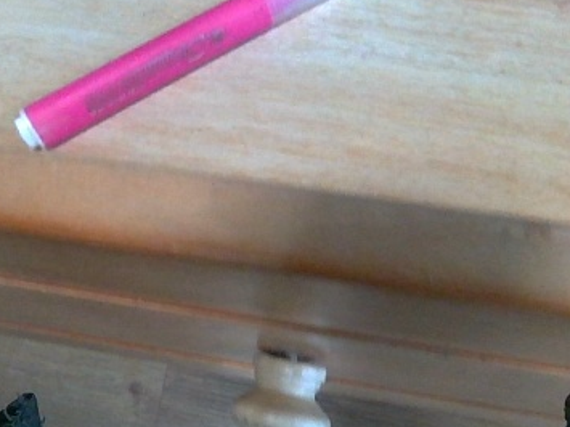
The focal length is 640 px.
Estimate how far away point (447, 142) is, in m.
0.210
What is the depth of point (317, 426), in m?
0.153
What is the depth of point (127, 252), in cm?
10.1
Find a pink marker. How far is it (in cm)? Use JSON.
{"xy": [53, 119], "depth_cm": 21.0}
